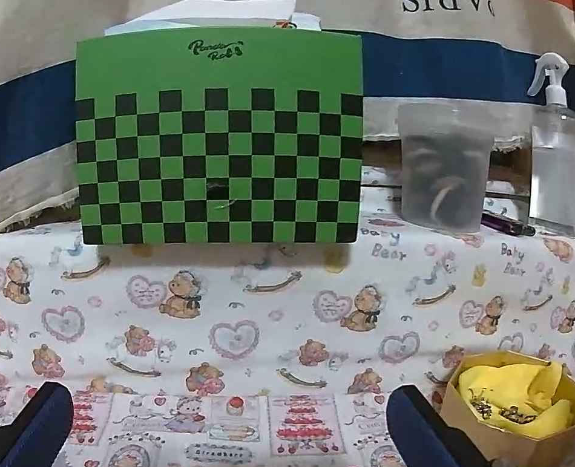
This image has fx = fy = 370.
What's the camera depth reading for the box @ [511, 428]? Use mm. Leave out the unit. 199
Which of the spot at pixel [442, 216] and the spot at pixel [205, 15] is the camera farther from? spot at pixel [442, 216]
Measure the straight-line distance from the spot at pixel [118, 189] to the box @ [511, 428]. Use mm. Leave out the unit. 306
Estimate, in the real 3D scene, the distance from the spot at pixel [457, 321] to the spot at pixel [205, 15]. Use mm. Leave out the unit. 310
If you stretched a string from the spot at pixel [442, 216] straight to the spot at pixel [526, 297], how long would it be? Use mm. Leave out the unit. 121
